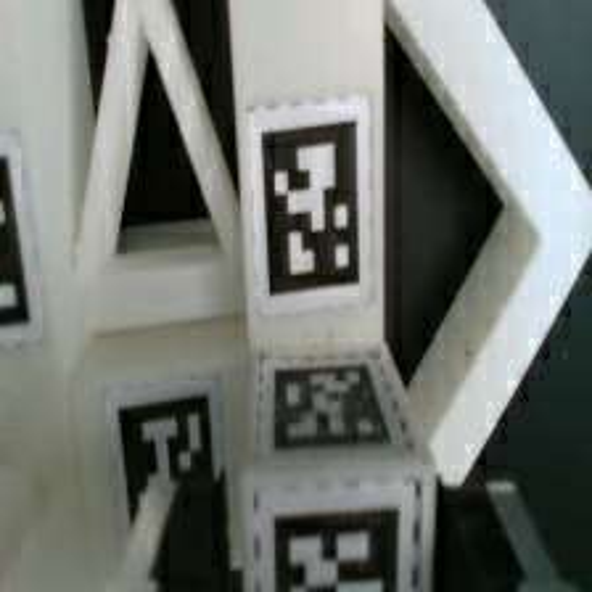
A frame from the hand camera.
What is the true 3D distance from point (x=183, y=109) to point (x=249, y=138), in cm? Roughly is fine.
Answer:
It comes to 3 cm.
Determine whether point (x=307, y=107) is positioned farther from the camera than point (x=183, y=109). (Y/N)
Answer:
N
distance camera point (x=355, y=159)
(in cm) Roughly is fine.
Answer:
Point (x=355, y=159) sits about 12 cm away.
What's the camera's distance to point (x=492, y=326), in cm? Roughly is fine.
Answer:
Close to 17 cm.
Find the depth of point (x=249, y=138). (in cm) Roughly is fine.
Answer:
Depth: 12 cm.
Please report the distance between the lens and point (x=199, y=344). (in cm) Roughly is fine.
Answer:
Close to 13 cm.
